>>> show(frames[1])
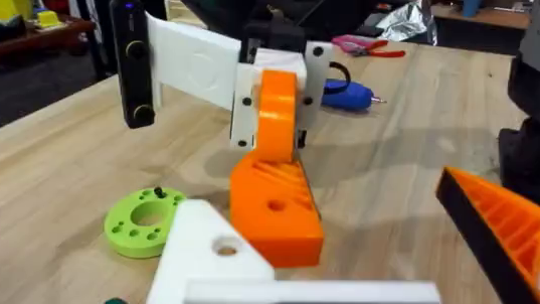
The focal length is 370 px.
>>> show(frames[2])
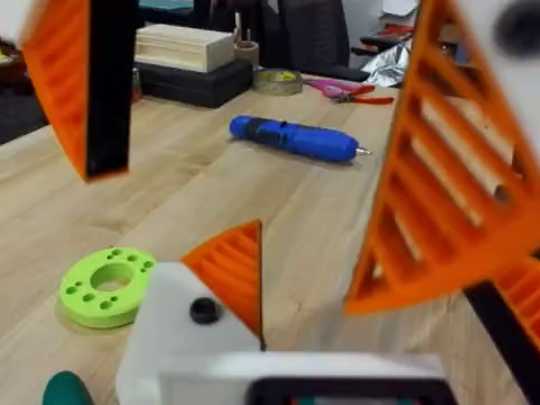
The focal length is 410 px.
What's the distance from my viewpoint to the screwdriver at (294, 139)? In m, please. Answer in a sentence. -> Relative to the camera, the screwdriver at (294, 139) sits at a depth of 0.612 m.
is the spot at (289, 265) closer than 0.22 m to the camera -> nope
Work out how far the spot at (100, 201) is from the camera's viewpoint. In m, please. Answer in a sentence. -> Seen from the camera, the spot at (100, 201) lies at a depth of 0.501 m.
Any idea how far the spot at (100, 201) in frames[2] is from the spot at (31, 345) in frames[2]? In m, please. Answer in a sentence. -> The actual distance between the spot at (100, 201) in frames[2] and the spot at (31, 345) in frames[2] is close to 0.213 m.
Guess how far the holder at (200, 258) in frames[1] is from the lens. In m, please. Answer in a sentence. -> From where the picture was taken, the holder at (200, 258) in frames[1] is about 0.130 m away.
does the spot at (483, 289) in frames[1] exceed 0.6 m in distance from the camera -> nope
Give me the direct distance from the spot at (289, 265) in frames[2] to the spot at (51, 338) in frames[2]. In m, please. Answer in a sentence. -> Measured in 3D, the distance from the spot at (289, 265) in frames[2] to the spot at (51, 338) in frames[2] is 0.224 m.
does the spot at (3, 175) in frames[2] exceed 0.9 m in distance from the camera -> nope
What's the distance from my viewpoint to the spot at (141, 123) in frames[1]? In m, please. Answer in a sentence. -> The depth of the spot at (141, 123) in frames[1] is 0.367 m.
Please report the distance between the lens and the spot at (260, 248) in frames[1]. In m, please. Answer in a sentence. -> Looking through the camera, the spot at (260, 248) in frames[1] is about 0.150 m away.
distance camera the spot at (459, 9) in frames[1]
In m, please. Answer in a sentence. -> The camera is separated from the spot at (459, 9) in frames[1] by 1.802 m.
